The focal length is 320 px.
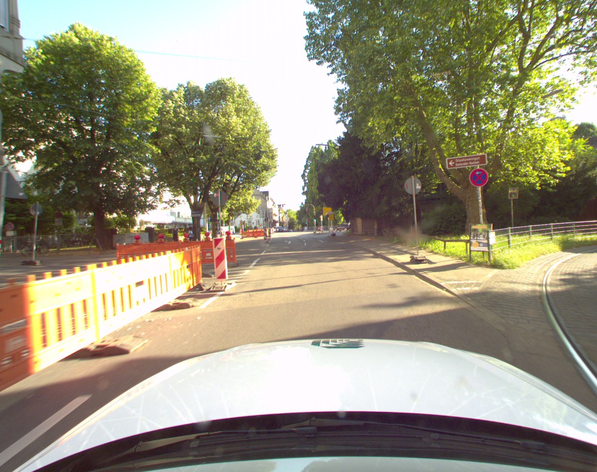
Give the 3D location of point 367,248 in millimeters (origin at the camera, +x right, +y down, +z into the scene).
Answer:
(4112, 679, 18035)

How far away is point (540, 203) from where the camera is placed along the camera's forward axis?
22.6 m

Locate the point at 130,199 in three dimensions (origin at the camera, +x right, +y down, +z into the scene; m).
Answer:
(-11.12, -2.52, 22.68)

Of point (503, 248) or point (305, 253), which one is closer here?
point (503, 248)

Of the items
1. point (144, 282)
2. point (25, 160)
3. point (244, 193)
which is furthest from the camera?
point (244, 193)

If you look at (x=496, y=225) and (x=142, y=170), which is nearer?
(x=496, y=225)

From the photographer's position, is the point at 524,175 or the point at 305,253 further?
the point at 524,175

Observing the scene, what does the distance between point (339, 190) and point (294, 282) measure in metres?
23.4

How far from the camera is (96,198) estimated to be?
21.5 metres

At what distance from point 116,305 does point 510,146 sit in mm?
24756

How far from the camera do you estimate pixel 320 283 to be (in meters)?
8.04

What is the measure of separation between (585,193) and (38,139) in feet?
119

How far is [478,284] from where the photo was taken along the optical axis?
6468 millimetres

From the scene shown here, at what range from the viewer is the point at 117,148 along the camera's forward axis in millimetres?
21292

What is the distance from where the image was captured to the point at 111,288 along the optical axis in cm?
487

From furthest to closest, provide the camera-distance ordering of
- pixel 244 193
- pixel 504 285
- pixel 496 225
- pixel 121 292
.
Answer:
1. pixel 244 193
2. pixel 496 225
3. pixel 504 285
4. pixel 121 292

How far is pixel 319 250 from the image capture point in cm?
1801

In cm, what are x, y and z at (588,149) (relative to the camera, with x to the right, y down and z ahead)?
(2514, -731, 2439)

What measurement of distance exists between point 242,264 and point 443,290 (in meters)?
8.69

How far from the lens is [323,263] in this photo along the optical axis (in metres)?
12.1

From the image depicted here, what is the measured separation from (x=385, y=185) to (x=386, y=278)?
78.4 feet

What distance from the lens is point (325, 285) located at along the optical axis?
7680 millimetres

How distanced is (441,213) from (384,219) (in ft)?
23.7
